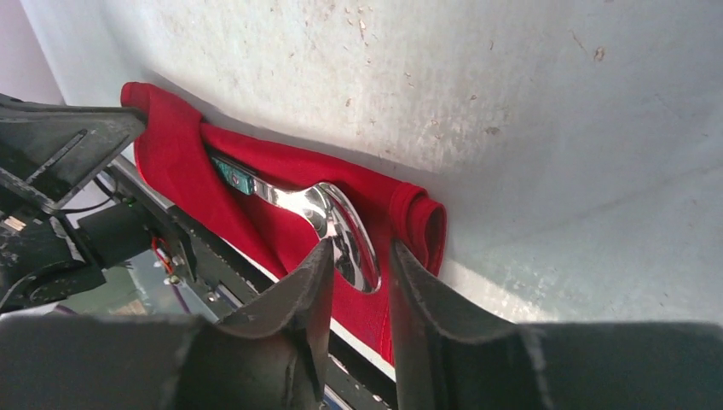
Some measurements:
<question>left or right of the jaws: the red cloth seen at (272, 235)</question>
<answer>left</answer>
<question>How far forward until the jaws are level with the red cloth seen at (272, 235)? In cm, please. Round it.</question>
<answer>4 cm</answer>
